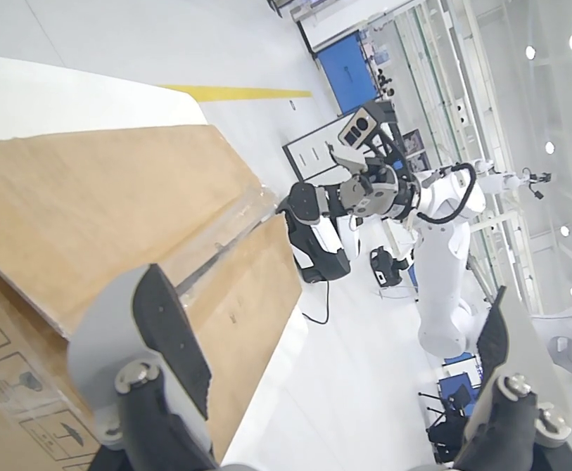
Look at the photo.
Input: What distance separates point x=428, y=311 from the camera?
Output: Somewhere near 55.2 cm.
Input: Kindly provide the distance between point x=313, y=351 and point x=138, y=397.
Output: Just about 243.4 cm.
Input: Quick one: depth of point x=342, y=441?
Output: Point x=342, y=441 sits about 215.6 cm away.
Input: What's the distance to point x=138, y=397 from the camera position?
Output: Around 7.6 cm.
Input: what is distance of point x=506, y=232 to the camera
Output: I'd estimate 581.7 cm.
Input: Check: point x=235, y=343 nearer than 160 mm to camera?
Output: no
